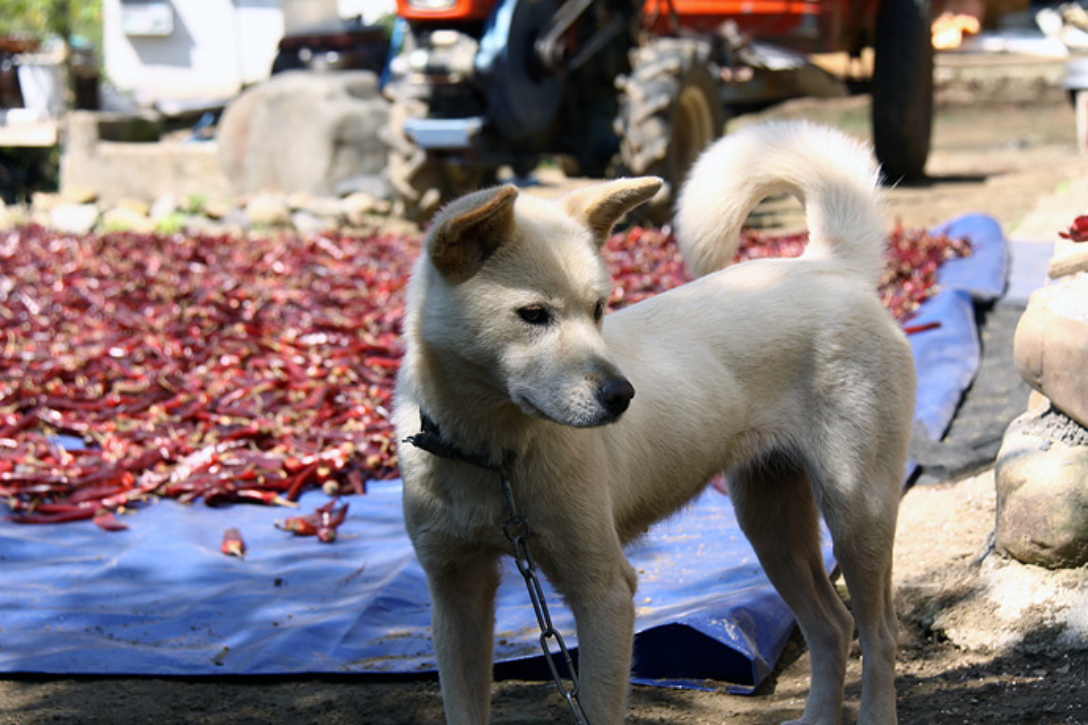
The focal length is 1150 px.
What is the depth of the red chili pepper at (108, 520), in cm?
500.4
